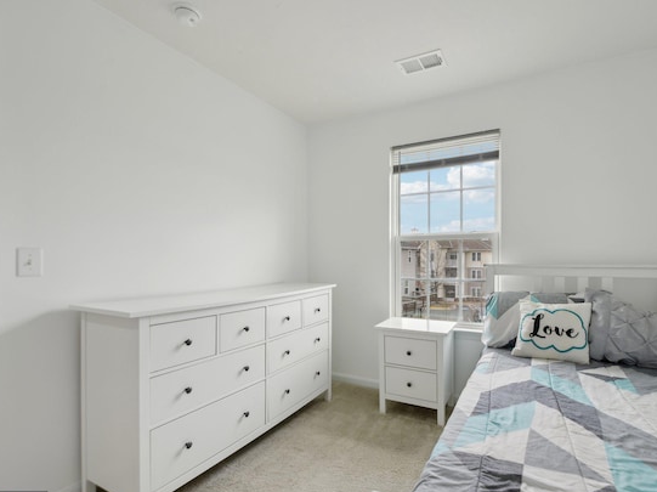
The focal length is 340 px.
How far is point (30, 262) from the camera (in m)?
1.498
